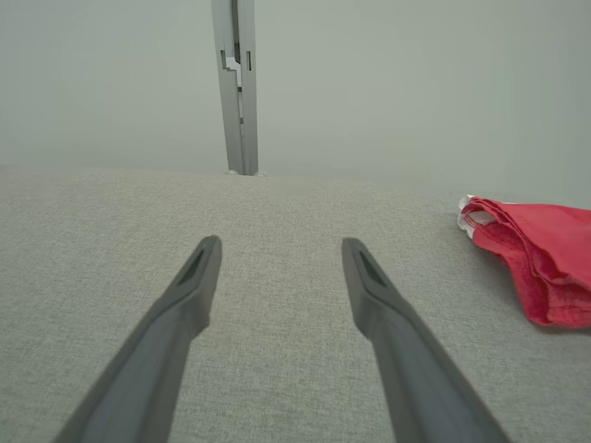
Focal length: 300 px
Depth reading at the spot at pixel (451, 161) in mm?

708 mm

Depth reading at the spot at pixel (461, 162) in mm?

709 mm

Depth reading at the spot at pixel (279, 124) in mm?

680 mm

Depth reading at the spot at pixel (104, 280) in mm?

236 mm

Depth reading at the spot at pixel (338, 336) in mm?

212 mm

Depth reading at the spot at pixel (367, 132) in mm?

682 mm

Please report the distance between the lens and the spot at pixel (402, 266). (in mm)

274 mm

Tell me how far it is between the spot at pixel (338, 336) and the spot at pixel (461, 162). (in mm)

640 mm

